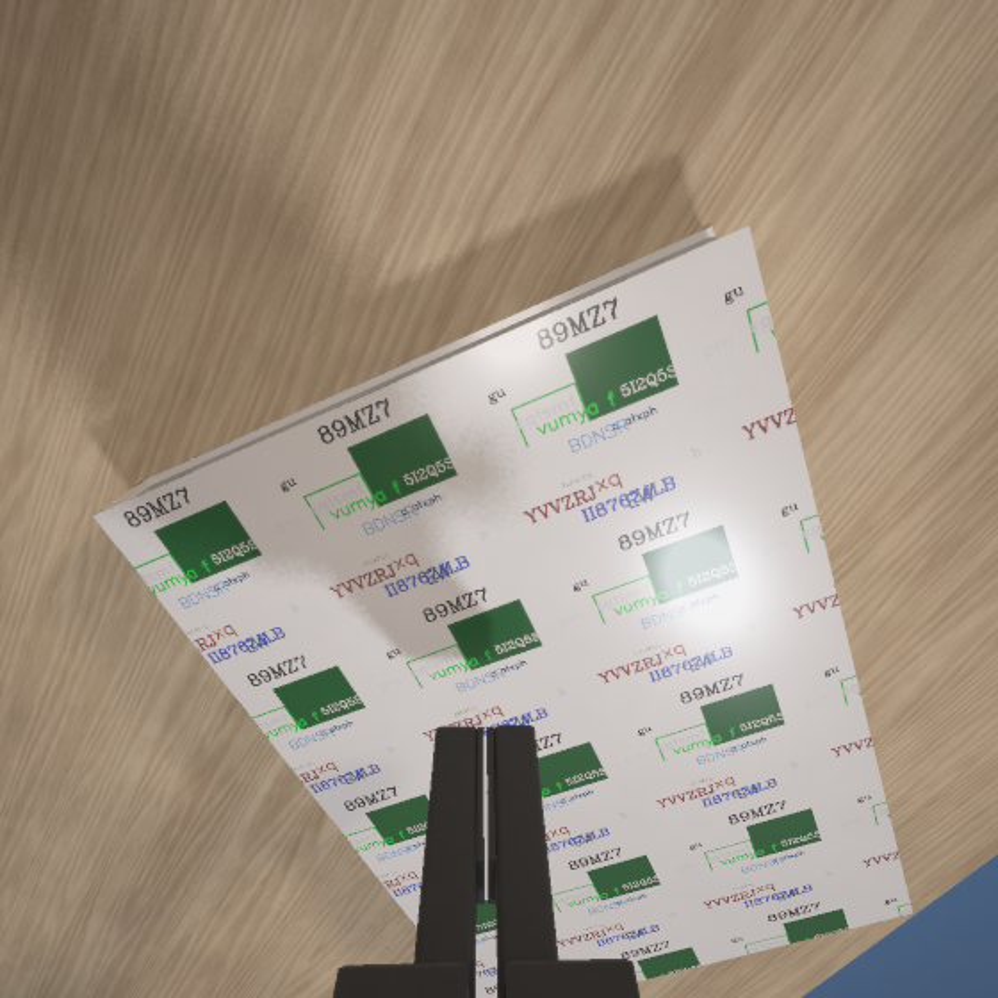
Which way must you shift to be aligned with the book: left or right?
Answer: Right
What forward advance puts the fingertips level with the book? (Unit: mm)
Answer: 25 mm
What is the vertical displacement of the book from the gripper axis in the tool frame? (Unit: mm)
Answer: 27 mm up
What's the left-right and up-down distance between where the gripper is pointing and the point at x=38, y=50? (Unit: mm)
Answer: 97 mm to the left, 155 mm up
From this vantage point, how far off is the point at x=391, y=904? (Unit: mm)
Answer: 253 mm
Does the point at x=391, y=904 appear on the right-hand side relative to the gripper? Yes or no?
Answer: No
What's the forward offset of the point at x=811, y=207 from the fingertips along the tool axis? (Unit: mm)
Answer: 49 mm
